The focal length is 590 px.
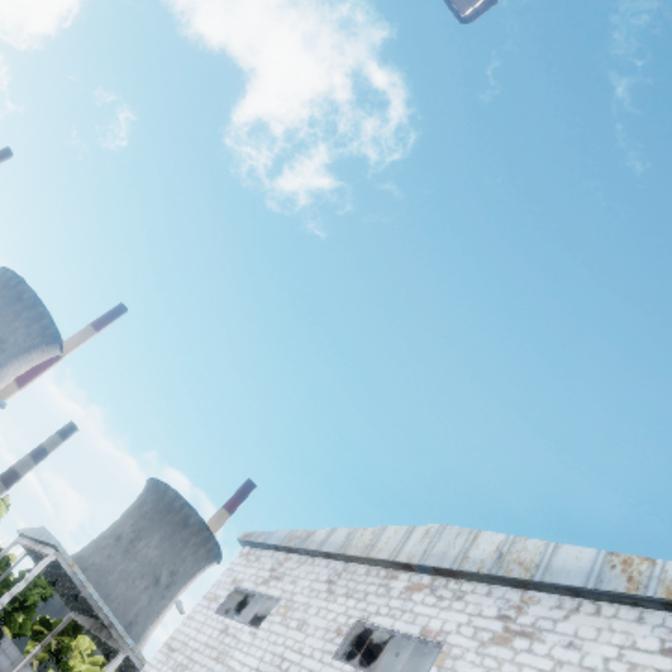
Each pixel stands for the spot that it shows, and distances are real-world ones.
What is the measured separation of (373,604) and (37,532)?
32515 mm

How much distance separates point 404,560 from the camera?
16223 millimetres

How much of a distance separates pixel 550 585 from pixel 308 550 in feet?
27.4

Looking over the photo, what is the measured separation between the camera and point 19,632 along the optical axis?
5747 cm

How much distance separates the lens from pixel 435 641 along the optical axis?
13.9 metres

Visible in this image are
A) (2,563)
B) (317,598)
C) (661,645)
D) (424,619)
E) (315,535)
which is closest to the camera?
(661,645)

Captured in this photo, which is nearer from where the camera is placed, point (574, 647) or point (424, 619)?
point (574, 647)

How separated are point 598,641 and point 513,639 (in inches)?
63.1

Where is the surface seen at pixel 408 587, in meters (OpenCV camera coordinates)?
(1.50, 5.80, 15.80)

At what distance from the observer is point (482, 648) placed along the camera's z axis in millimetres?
13082

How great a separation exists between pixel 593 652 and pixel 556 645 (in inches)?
26.8

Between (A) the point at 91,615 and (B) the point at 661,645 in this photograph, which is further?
(A) the point at 91,615

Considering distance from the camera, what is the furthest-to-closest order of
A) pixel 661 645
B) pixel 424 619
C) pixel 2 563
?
pixel 2 563 > pixel 424 619 > pixel 661 645

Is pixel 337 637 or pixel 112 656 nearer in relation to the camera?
pixel 337 637

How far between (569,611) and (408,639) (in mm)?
3608

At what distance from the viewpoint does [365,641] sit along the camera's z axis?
21438mm

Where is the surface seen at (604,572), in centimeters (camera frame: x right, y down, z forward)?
(465, 408, 1248)

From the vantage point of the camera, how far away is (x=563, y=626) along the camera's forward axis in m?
12.5

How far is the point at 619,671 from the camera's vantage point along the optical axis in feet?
36.8

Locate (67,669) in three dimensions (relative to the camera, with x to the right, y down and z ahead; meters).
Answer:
(-26.06, 30.96, 58.60)

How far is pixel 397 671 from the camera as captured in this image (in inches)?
824

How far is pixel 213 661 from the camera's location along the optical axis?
18.0 meters

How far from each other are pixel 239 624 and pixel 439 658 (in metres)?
7.53
